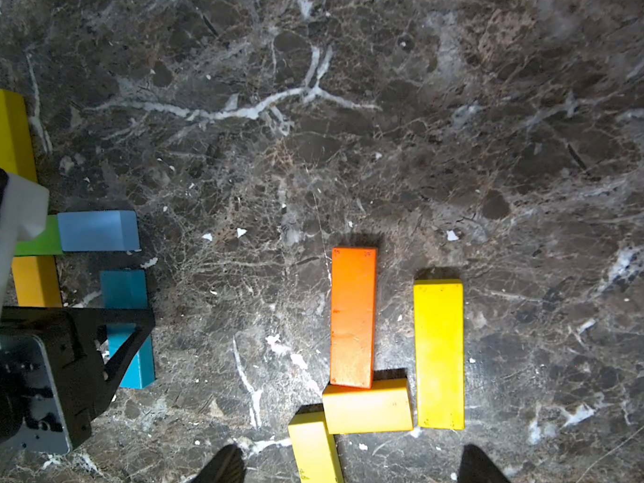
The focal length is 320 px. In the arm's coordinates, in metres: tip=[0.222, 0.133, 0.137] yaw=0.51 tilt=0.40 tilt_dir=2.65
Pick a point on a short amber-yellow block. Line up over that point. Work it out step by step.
Short amber-yellow block: at (367, 406)
Where the gripper would land: (390, 328)
Offset right in the picture: about -0.014 m
Offset up in the picture: about -0.048 m
Picture right, in the arm's axes = (cos(yaw), sin(yaw)) = (cos(0.51), sin(0.51)) = (0.873, 0.488)
Picture up, in the arm's axes = (-sin(yaw), cos(yaw)) = (-0.488, 0.873)
Move = offset right * picture right + offset up * picture up = -0.014 * (0.873, 0.488) + (-0.048) * (-0.488, 0.873) = (0.011, -0.049) m
New position = tip + move = (0.222, 0.133) + (0.011, -0.049) = (0.233, 0.084) m
Distance to move = sqrt(0.011^2 + (-0.049)^2) = 0.050 m
Lined up to begin with (within 0.02 m)? 0.050 >= 0.02, so no
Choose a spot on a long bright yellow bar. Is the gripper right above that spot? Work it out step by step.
Long bright yellow bar: at (320, 474)
Where the gripper would land: (390, 328)
Offset right in the picture: about -0.049 m
Offset up in the picture: about -0.103 m
Picture right, in the arm's axes = (cos(yaw), sin(yaw)) = (cos(0.51), sin(0.51)) = (0.873, 0.488)
Picture up, in the arm's axes = (-sin(yaw), cos(yaw)) = (-0.488, 0.873)
Move = offset right * picture right + offset up * picture up = -0.049 * (0.873, 0.488) + (-0.103) * (-0.488, 0.873) = (0.007, -0.114) m
New position = tip + move = (0.222, 0.133) + (0.007, -0.114) = (0.229, 0.019) m
Distance to move = sqrt(0.007^2 + (-0.114)^2) = 0.114 m
Lined up (within 0.02 m)? 0.114 >= 0.02, so no
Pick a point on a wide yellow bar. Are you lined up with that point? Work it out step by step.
Wide yellow bar: at (440, 352)
Where the gripper would land: (390, 328)
Offset right in the picture: about 0.032 m
Offset up in the picture: about -0.009 m
Picture right, in the arm's axes = (cos(yaw), sin(yaw)) = (cos(0.51), sin(0.51)) = (0.873, 0.488)
Picture up, in the arm's axes = (-sin(yaw), cos(yaw)) = (-0.488, 0.873)
Move = offset right * picture right + offset up * picture up = 0.032 * (0.873, 0.488) + (-0.009) * (-0.488, 0.873) = (0.032, 0.008) m
New position = tip + move = (0.222, 0.133) + (0.032, 0.008) = (0.254, 0.141) m
Distance to move = sqrt(0.032^2 + 0.008^2) = 0.033 m
Lined up (within 0.02 m)? 0.033 >= 0.02, so no
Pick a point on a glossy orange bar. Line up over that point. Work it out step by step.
Glossy orange bar: at (353, 317)
Where the gripper would land: (390, 328)
Offset right in the picture: about -0.025 m
Offset up in the picture: about 0.009 m
Picture right, in the arm's axes = (cos(yaw), sin(yaw)) = (cos(0.51), sin(0.51)) = (0.873, 0.488)
Picture up, in the arm's axes = (-sin(yaw), cos(yaw)) = (-0.488, 0.873)
Move = offset right * picture right + offset up * picture up = -0.025 * (0.873, 0.488) + 0.009 * (-0.488, 0.873) = (-0.026, -0.004) m
New position = tip + move = (0.222, 0.133) + (-0.026, -0.004) = (0.196, 0.129) m
Distance to move = sqrt((-0.026)^2 + (-0.004)^2) = 0.026 m
Lined up to begin with (within 0.02 m)? 0.026 >= 0.02, so no
